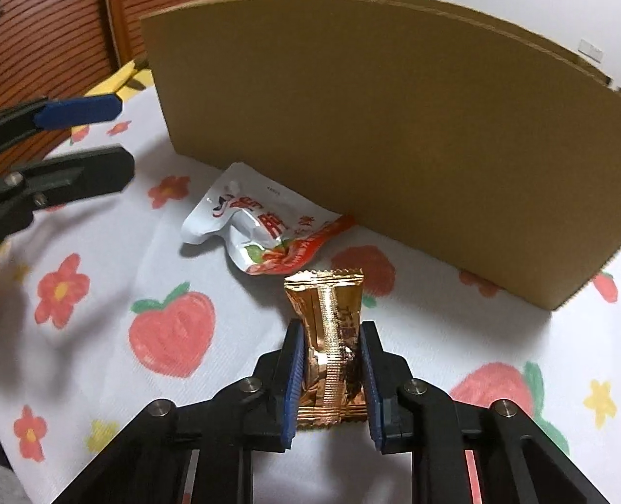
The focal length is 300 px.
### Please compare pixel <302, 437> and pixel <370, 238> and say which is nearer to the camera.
pixel <302, 437>

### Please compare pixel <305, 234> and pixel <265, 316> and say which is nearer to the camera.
pixel <265, 316>

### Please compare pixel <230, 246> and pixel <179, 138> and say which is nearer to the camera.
pixel <230, 246>

